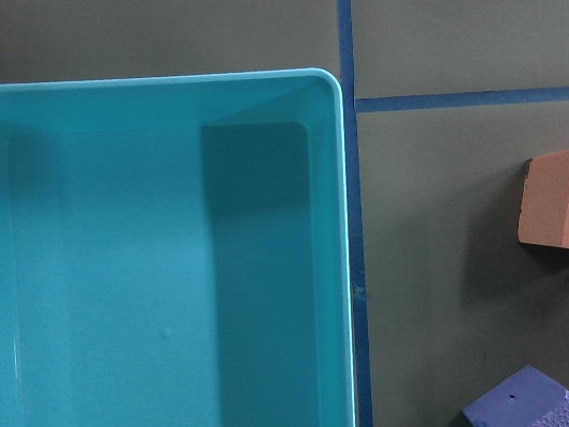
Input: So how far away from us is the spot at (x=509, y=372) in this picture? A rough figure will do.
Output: about 37 cm
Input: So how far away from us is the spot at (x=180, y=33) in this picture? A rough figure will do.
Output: about 37 cm
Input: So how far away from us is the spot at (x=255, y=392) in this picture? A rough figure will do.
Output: about 37 cm
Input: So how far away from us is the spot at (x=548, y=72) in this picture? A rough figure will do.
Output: about 37 cm
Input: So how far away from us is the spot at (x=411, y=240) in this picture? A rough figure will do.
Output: about 37 cm
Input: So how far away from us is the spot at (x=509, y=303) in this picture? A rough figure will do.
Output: about 37 cm
